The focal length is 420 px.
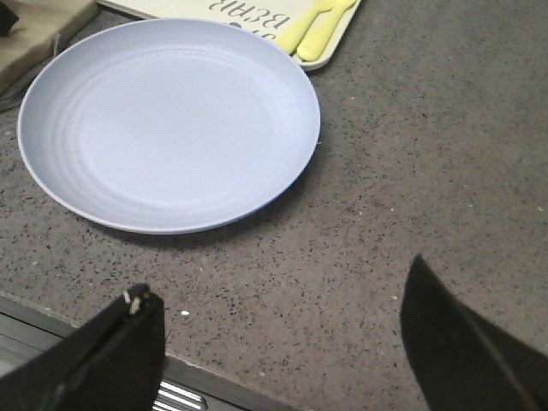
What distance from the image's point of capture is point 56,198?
0.274 metres

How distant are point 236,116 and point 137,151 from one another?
88 mm

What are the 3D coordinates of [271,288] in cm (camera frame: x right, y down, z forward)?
(0.0, 6.2, 28.3)

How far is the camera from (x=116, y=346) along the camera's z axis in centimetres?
8.8

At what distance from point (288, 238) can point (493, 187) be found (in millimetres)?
178

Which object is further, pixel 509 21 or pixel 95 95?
pixel 509 21

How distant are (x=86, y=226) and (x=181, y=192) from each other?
0.070 meters

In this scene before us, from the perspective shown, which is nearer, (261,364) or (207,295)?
(261,364)

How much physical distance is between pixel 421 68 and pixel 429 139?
9.7cm

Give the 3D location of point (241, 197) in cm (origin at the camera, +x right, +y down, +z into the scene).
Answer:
(-2.2, 0.1, 31.0)

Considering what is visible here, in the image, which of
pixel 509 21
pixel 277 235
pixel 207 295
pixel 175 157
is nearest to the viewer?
pixel 207 295

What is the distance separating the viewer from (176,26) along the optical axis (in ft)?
1.283

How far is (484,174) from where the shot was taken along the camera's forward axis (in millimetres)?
355

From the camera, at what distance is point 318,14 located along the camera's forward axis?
45.8 centimetres

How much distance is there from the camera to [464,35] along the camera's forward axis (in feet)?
1.533

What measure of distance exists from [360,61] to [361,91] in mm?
44

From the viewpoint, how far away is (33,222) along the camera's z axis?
0.298 m

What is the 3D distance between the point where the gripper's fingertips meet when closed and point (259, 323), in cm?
16.1

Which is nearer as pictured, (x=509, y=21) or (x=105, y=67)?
(x=105, y=67)

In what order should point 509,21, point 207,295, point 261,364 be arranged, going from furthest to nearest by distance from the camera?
1. point 509,21
2. point 207,295
3. point 261,364

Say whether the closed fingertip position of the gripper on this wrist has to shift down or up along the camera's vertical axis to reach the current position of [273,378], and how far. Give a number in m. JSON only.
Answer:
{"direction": "down", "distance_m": 0.077}

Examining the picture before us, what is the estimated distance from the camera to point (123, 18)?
1.435 ft

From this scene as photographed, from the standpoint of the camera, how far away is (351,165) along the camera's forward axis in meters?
0.349

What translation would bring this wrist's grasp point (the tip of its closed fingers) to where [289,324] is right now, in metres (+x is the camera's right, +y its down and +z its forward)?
(0.009, 0.050, 0.154)

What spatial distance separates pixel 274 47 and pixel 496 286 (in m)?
0.261

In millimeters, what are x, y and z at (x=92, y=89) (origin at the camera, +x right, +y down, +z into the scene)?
(-153, -90, 362)

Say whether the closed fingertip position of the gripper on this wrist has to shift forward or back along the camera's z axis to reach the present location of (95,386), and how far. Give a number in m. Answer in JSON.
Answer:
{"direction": "back", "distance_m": 0.038}
